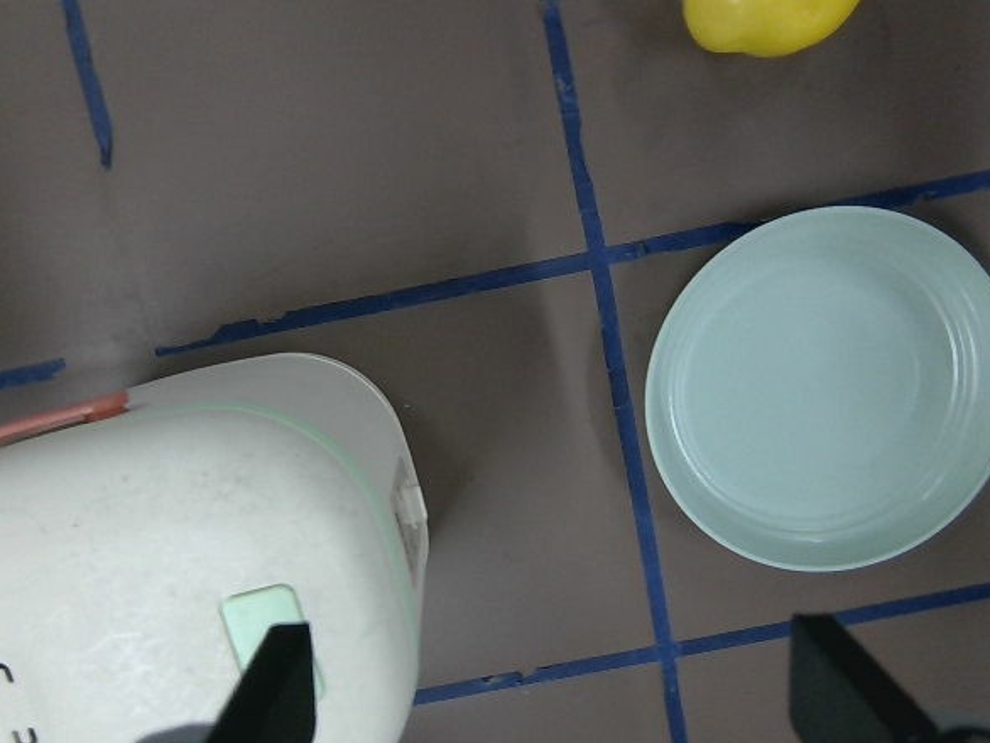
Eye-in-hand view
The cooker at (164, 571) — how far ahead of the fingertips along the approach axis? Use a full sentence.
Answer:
The axial distance from the jaws to the cooker at (164, 571) is 100 mm.
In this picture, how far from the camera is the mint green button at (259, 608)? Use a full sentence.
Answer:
The mint green button at (259, 608) has a depth from the camera of 265 mm.
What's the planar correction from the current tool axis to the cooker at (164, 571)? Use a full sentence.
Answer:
In the gripper frame, pointing the fingers straight at the cooker at (164, 571) calls for a shift of 121 mm to the left and 28 mm down.
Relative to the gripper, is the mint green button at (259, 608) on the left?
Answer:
Yes.
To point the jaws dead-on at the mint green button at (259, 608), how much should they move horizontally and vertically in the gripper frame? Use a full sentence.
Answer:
To line the gripper up with the mint green button at (259, 608) in its own frame, it should move 89 mm to the left and 41 mm down.
